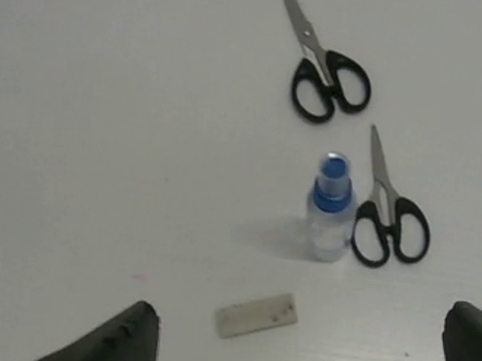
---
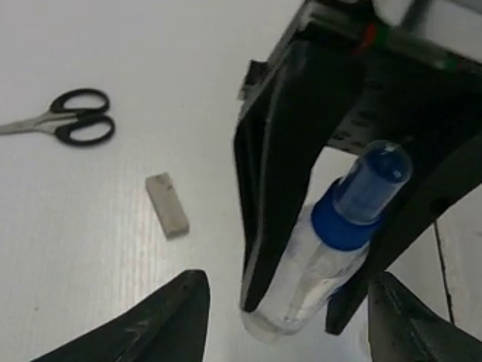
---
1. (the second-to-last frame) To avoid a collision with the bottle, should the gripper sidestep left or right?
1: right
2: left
2
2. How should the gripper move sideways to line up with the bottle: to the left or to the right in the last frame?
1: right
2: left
1
